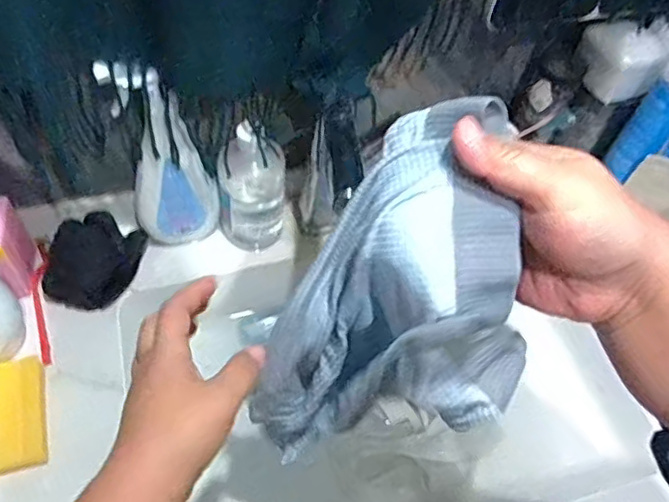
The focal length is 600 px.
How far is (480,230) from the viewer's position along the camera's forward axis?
0.294 m

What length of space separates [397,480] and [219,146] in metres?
0.419

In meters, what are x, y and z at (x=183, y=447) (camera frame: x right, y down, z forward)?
(-0.084, 0.109, 0.330)

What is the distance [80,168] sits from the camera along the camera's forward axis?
25.79 inches

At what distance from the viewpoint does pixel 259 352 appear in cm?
38.5

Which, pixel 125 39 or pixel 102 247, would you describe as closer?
pixel 125 39

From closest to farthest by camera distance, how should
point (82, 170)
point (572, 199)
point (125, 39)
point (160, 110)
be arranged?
1. point (572, 199)
2. point (125, 39)
3. point (160, 110)
4. point (82, 170)

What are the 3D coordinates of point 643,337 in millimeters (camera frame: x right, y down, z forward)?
(144, 41, 292)

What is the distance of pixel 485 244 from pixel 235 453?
0.476m

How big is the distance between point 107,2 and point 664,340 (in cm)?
46.4

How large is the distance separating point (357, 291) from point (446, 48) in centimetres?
43.2

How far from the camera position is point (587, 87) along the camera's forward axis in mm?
706

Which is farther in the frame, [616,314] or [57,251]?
[57,251]

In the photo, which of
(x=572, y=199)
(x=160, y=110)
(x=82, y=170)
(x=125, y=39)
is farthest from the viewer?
(x=82, y=170)

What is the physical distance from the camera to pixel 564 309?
0.304 m

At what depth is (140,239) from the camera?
2.318ft

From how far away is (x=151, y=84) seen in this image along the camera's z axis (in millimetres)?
531

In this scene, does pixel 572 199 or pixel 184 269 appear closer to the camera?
pixel 572 199

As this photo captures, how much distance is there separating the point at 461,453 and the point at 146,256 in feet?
1.419

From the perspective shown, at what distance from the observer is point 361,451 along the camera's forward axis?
699 mm

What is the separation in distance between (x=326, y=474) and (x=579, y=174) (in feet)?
1.680

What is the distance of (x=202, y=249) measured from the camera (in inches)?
28.73

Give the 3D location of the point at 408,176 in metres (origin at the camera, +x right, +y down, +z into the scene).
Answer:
(0.037, -0.038, 0.308)
